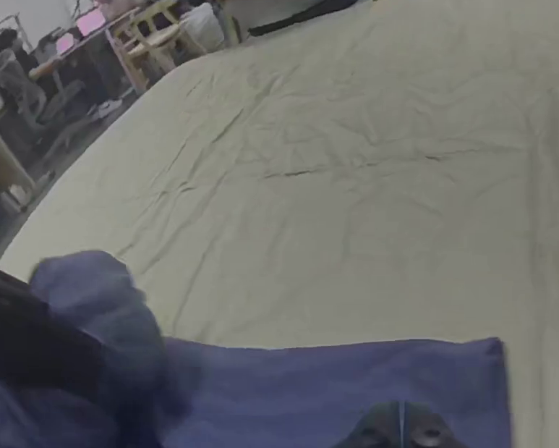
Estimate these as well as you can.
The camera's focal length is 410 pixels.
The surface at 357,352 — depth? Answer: approx. 10.4 in
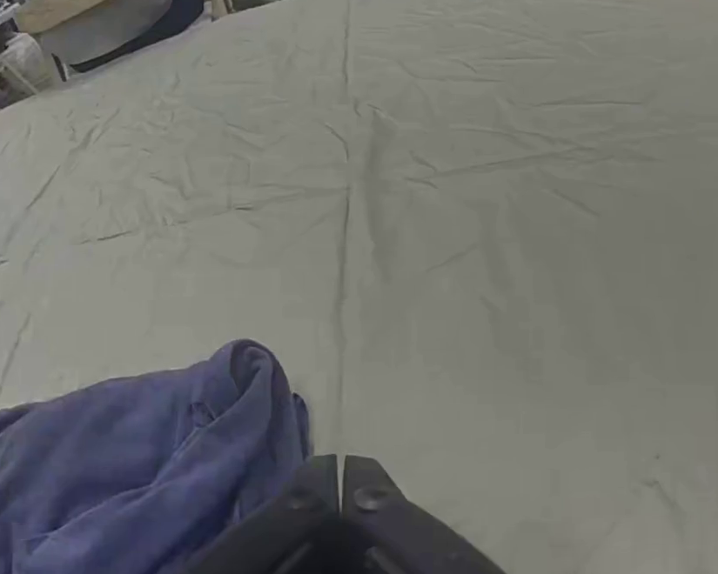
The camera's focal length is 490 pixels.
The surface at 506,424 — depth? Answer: approx. 9.9 in
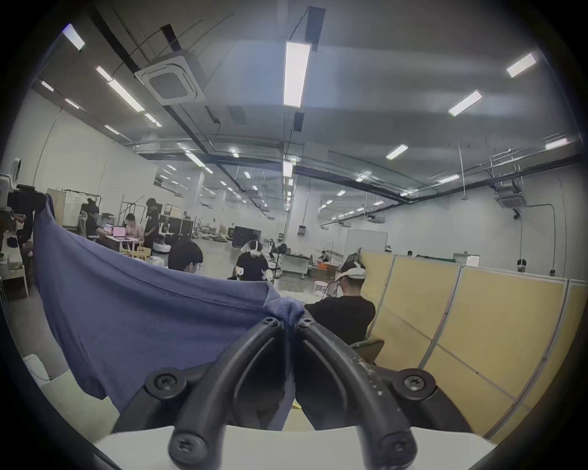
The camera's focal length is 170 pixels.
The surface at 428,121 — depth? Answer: approx. 127.1 in
